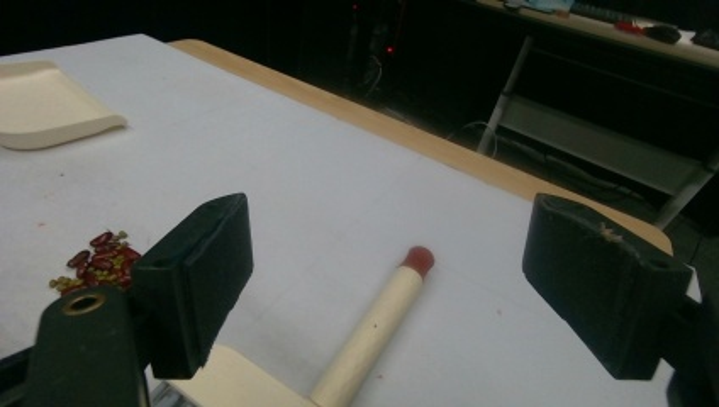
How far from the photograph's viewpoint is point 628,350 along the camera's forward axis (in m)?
0.068

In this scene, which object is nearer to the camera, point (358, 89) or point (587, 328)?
point (587, 328)

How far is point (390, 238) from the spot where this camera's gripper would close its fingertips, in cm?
20.8

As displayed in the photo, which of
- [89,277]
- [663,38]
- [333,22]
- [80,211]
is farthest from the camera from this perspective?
[333,22]

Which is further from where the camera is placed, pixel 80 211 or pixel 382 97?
pixel 382 97

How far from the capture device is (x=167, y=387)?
181mm

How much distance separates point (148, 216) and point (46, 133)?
14.0 cm

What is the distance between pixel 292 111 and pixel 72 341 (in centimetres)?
44.6

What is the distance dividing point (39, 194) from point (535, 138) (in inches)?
65.96

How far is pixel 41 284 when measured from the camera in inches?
9.19

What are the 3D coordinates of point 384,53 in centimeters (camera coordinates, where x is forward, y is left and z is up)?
(191.1, -13.1, 77.8)

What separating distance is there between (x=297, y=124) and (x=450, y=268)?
0.256m

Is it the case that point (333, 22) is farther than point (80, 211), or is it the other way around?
point (333, 22)

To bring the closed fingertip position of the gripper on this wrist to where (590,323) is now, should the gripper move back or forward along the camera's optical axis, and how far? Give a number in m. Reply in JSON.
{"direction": "back", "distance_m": 0.037}

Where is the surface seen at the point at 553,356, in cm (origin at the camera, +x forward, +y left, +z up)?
(25.2, -13.4, -10.6)

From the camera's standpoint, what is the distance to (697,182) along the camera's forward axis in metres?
1.320

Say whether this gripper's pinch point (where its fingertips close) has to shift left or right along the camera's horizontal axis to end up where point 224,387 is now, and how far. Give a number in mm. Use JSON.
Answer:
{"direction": "left", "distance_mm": 75}

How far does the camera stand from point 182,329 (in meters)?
0.065

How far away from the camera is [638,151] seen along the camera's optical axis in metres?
1.393

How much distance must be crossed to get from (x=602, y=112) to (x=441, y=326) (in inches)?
59.26

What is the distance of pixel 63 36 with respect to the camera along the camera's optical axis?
0.918 meters

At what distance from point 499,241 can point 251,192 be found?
0.759ft

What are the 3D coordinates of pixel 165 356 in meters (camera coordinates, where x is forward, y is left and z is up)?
(0.067, 0.035, -0.028)

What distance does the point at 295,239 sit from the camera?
0.299m

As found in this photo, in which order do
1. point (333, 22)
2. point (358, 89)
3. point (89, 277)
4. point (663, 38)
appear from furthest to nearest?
1. point (358, 89)
2. point (333, 22)
3. point (663, 38)
4. point (89, 277)

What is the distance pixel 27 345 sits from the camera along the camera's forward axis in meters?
0.204

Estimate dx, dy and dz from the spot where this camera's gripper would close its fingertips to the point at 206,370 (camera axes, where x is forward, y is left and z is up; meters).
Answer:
(0.074, 0.086, -0.078)
